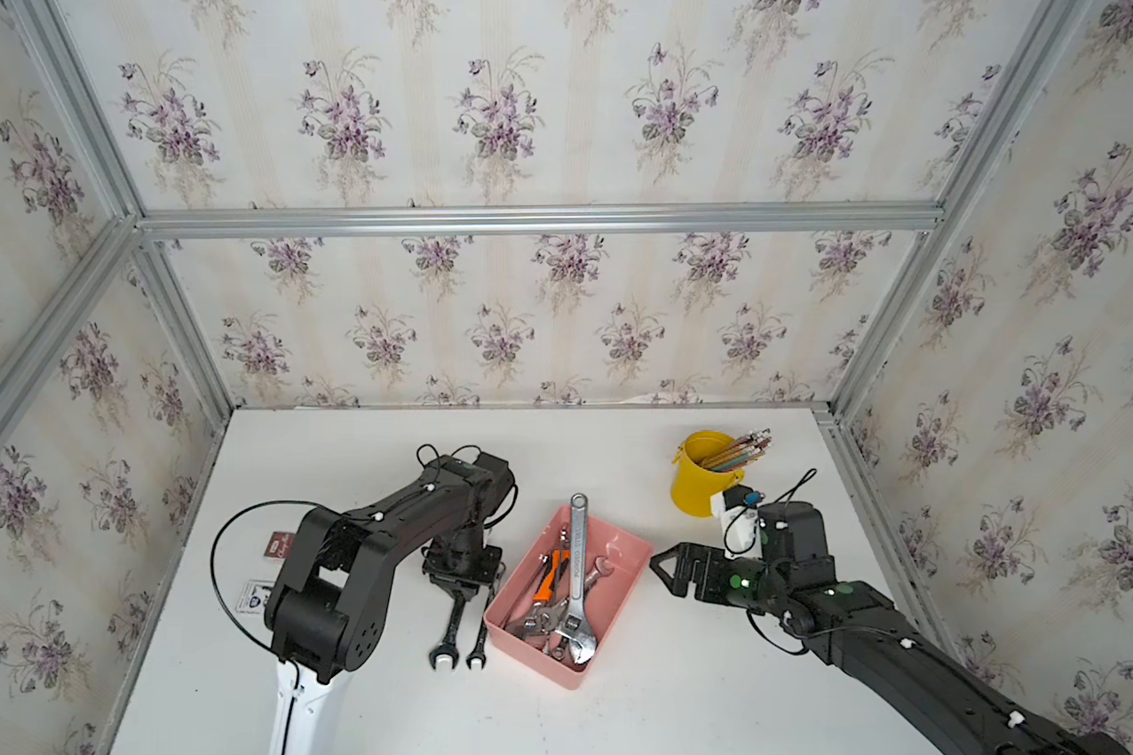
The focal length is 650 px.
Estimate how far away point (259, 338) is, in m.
1.15
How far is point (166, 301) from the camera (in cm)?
103.7
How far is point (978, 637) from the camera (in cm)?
94.1
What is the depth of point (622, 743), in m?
0.84
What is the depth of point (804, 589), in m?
0.67
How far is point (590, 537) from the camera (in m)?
0.98
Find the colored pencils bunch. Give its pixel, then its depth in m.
(742, 451), 0.963 m
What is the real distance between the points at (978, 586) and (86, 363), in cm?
129.5
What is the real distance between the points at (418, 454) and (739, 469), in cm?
50.8
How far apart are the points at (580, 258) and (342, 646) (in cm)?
74.3
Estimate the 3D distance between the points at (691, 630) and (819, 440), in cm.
48.0
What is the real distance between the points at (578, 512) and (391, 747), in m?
0.44
